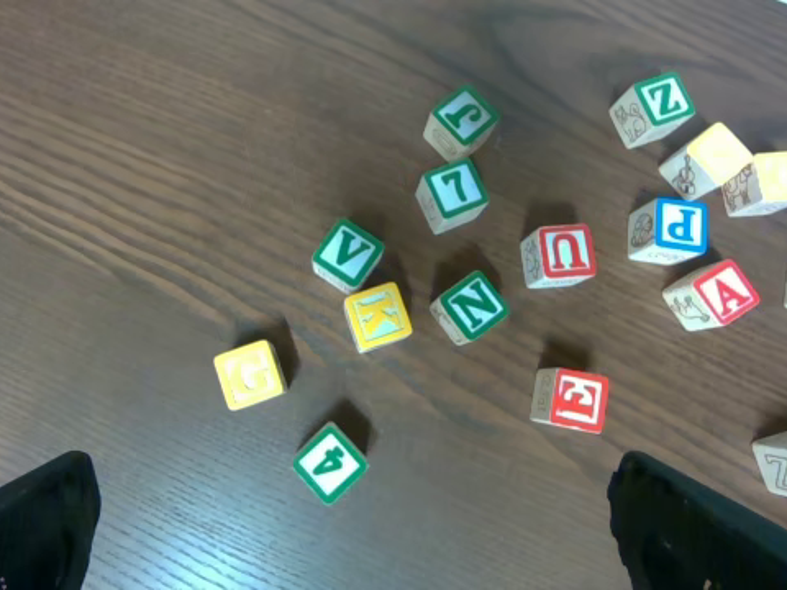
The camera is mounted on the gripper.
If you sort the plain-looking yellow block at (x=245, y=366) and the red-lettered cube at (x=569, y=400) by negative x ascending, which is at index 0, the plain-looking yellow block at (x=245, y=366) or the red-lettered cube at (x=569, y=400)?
the red-lettered cube
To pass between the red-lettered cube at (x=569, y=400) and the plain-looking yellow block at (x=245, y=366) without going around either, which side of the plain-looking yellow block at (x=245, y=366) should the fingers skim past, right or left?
right
